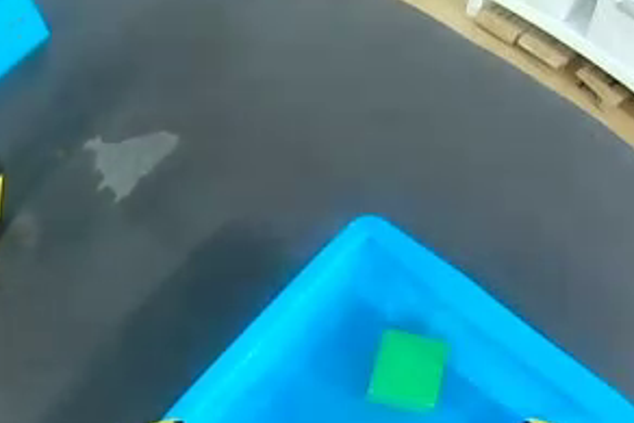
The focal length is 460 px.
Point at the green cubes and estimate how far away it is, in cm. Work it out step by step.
Position in the image: (404, 372)
Edge pixels: (399, 407), (417, 335)
Size in pixels = √((417 − 399)² + (407 − 335)²) = 74 px
Actual size ≈ 3.3 cm
Distance from the camera = focal length × actual size / size in pixels = 460 × 3.3 / 74 = 20.5 cm
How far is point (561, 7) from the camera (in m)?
1.18
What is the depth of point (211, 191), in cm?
26.5
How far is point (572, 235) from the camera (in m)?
0.26
